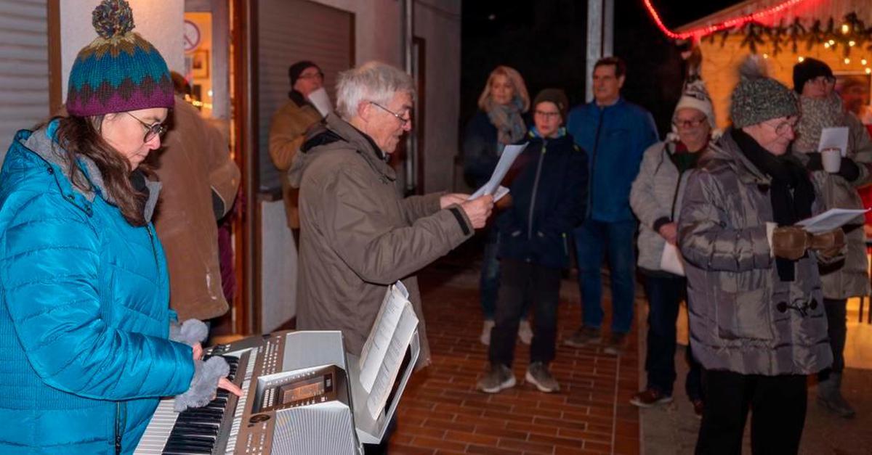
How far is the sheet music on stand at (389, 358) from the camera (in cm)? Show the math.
Opposite edges: (400, 281), (374, 419)
Real size ≈ 34.9 cm
Size in the image = sqrt((400 - 374)^2 + (419 - 281)^2) = 140 px
Focal length ≈ 880 px
Distance = focal length * real size / size in the image = 880 * 34.9 / 140 = 219.4 cm
